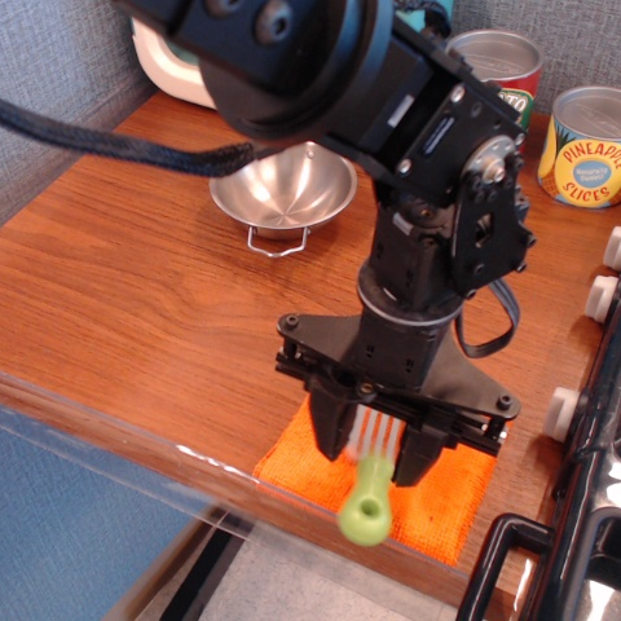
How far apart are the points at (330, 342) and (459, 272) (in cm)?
8.5
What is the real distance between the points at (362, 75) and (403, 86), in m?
0.033
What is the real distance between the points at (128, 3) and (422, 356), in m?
0.177
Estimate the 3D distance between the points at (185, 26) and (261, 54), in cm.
1.9
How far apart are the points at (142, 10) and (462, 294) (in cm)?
15.0
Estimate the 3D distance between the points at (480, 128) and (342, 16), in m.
0.066
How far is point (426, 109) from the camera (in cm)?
20.0
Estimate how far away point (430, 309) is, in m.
0.273
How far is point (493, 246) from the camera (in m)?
0.252
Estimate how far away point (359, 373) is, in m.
0.312
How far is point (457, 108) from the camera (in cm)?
19.7
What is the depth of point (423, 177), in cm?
20.9
